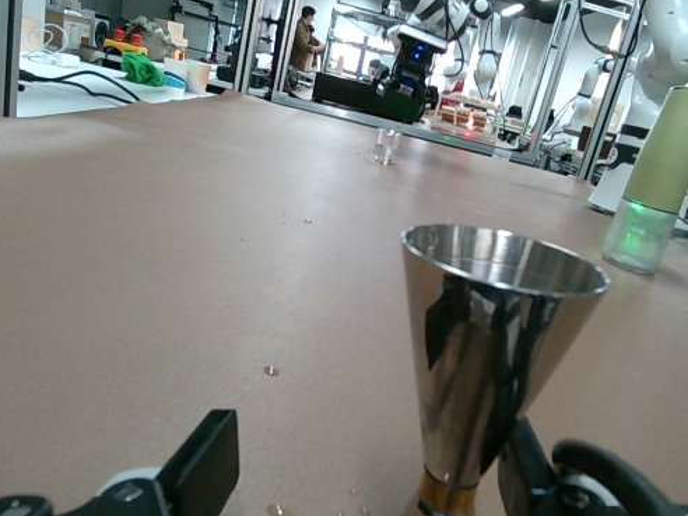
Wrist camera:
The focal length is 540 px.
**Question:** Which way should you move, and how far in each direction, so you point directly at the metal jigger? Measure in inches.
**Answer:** Right: 1.2 inches, then up: 2.2 inches.

